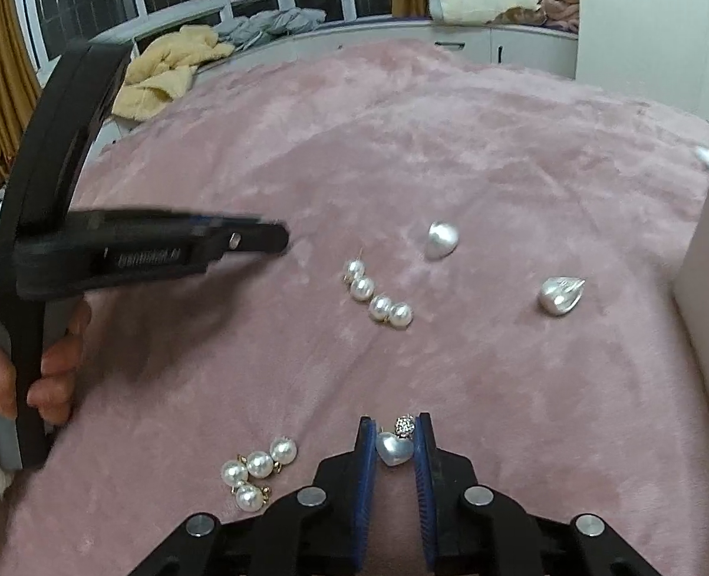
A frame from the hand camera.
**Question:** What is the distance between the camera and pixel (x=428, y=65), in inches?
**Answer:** 19.5 in.

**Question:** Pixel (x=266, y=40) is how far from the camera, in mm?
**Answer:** 1579 mm.

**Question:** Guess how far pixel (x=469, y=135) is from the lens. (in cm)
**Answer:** 29.5 cm.

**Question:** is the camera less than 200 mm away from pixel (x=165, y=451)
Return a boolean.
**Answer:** True

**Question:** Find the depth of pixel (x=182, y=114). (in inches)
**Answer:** 26.1 in.

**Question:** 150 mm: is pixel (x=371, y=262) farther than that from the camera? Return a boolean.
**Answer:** True

